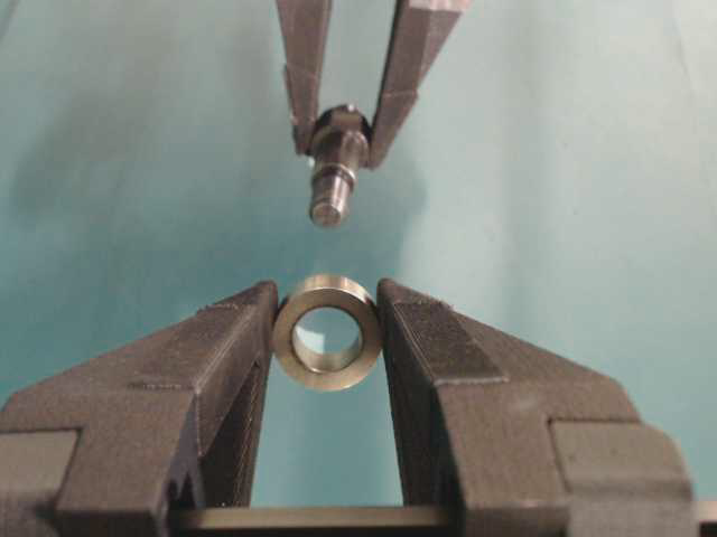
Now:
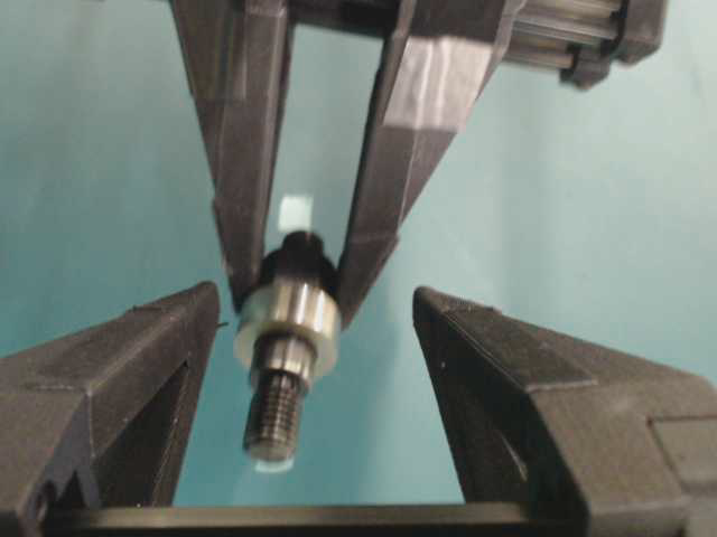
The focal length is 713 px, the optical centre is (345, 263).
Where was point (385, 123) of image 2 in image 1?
[411, 5]
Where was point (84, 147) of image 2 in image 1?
[146, 89]
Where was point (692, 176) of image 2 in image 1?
[667, 130]
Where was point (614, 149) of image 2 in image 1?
[598, 106]
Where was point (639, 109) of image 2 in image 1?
[620, 73]
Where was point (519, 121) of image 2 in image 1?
[515, 80]
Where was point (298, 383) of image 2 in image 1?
moved
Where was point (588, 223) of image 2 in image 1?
[575, 165]
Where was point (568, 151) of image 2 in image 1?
[558, 106]
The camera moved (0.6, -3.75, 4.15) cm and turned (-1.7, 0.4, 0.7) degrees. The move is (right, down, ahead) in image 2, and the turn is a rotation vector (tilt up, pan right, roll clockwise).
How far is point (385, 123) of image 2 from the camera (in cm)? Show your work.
Same point in image 1: (411, 5)
Lens distortion: small
Corrected for the turn = (411, 5) rotated by (1.7, -0.4, -0.7) degrees = (403, -20)
Shift in y = -20 - 123 = -143 px
Pixels from centre = -20 - 263 = -283 px
Depth = (focal length × move down - pixels from centre × move ahead) / shift = (713 × (-3.75) - (-283) × 4.15) / (-143) = (-2673.75 - (-1174.45)) / (-143) = -1499.3 / (-143) = 10.5 cm
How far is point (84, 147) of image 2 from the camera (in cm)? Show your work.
Same point in image 1: (146, 89)
Lens distortion: small
Corrected for the turn = (146, 89) rotated by (1.7, -0.4, -0.7) degrees = (137, 69)
Shift in y = 69 - 147 = -78 px
Pixels from centre = 69 - 263 = -194 px
Depth = (focal length × move down - pixels from centre × move ahead) / shift = (713 × (-3.75) - (-194) × 4.15) / (-78) = (-2673.75 - (-805.1)) / (-78) = -1868.65 / (-78) = 24.0 cm
